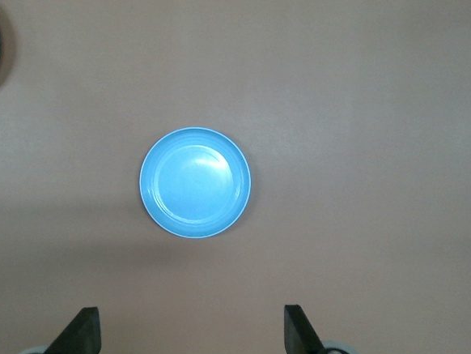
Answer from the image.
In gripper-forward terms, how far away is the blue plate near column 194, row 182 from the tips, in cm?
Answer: Approximately 41.9 cm.
